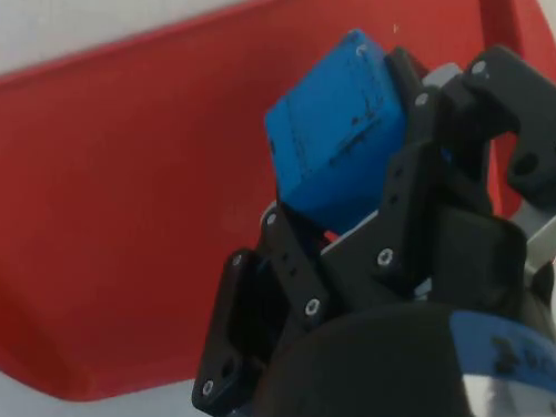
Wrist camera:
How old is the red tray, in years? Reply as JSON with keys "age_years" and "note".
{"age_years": null, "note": "can't tell from the photo"}
From the tray floor located at (91, 190), how far is the point at (204, 311)? Measure in centimeters.
around 12.1 cm
Which is closer: the point at (173, 394), the point at (302, 38)?
the point at (302, 38)
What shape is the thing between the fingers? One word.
Cube
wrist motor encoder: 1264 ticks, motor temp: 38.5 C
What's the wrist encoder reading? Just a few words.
1264 ticks
Please report the distance between the lens and the tray floor located at (91, 190). Measure in centimeters.
around 39.5 cm
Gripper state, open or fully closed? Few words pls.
Partly open, around an object
